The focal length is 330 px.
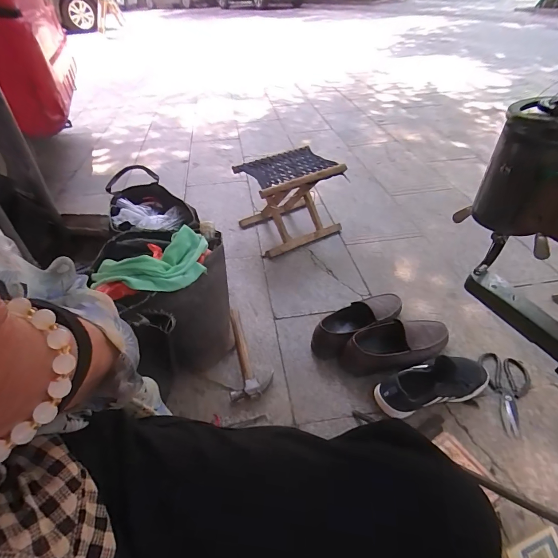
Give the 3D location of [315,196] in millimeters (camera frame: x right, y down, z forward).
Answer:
(157, -361, 1426)

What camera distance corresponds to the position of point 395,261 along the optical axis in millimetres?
1075

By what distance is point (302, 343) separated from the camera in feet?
2.79

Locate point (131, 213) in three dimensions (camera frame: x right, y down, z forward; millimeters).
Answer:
(-440, -195, 950)

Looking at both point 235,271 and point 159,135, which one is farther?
point 159,135

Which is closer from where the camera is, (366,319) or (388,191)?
(366,319)

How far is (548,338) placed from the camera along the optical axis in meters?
0.30

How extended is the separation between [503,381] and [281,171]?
84.6 cm

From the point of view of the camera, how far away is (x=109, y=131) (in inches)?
91.05

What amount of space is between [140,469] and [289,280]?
0.77 metres

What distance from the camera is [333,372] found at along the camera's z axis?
31.16 inches

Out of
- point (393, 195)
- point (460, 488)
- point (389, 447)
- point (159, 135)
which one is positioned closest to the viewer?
point (460, 488)

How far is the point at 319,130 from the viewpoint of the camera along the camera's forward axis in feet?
7.20

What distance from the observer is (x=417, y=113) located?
2.16 meters

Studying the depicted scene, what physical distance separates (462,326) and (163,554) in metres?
0.85

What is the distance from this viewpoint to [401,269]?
3.394 feet

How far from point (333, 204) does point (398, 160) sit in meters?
0.50

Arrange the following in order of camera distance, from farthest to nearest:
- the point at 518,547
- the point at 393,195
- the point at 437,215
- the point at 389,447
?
1. the point at 393,195
2. the point at 437,215
3. the point at 518,547
4. the point at 389,447

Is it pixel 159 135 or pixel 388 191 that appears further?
pixel 159 135

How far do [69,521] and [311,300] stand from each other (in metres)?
0.79

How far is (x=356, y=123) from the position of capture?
7.297 feet

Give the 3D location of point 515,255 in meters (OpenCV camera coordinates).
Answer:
(0.769, -0.078, 1.099)

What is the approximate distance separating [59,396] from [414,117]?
8.069 ft
